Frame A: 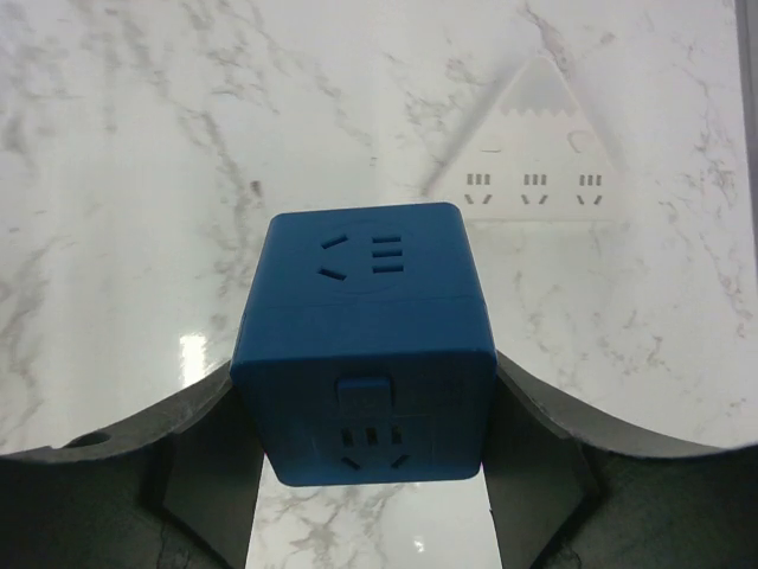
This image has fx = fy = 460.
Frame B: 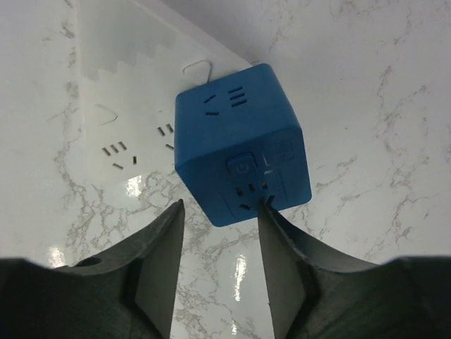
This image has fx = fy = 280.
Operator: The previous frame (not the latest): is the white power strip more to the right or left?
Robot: right
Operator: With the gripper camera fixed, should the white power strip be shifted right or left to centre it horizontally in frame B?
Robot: right
